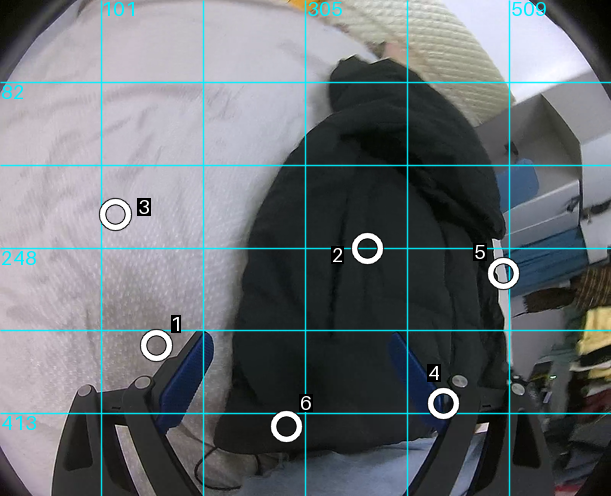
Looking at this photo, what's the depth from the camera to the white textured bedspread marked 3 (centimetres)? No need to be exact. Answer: 15
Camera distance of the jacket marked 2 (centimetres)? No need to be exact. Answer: 22
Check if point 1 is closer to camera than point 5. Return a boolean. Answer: true
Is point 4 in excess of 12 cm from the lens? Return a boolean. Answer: false
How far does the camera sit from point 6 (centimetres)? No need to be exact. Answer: 13
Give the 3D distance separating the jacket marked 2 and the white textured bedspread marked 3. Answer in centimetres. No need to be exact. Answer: 24
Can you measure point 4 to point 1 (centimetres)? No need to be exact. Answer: 18
